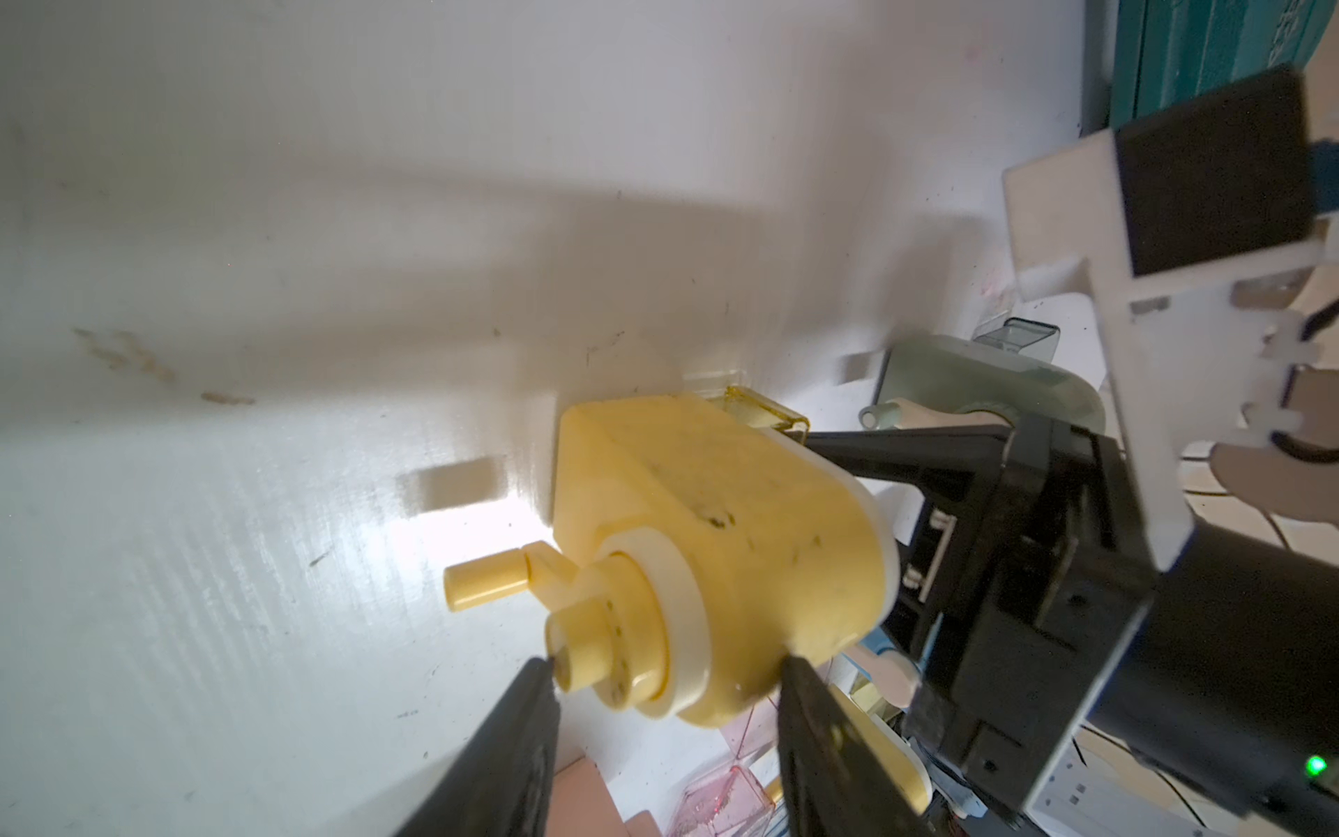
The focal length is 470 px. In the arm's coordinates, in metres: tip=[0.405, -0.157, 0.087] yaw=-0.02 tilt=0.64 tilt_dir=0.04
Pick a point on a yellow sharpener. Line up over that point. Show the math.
Yellow sharpener: at (724, 522)
Going straight down, the gripper lands at: (667, 682)
Error right in the picture ≈ 0.018 m
Error up in the picture ≈ 0.026 m
Picture right, in the arm's axes = (cos(yaw), sin(yaw)) = (cos(-0.02), sin(-0.02)) = (1.000, -0.020)
Picture up, in the arm's axes = (-sin(yaw), cos(yaw)) = (0.020, 1.000)
Move = error right × picture right + error up × picture up = 0.018 × (1.000, -0.020) + 0.026 × (0.020, 1.000) = (0.019, 0.026) m
Target = tip + move = (0.405, -0.157) + (0.019, 0.026) = (0.424, -0.131) m
Distance to move = √(0.019² + 0.026²) = 0.032 m
Lined up before moving (within 0.02 m)? 0.032 ≥ 0.02, so no
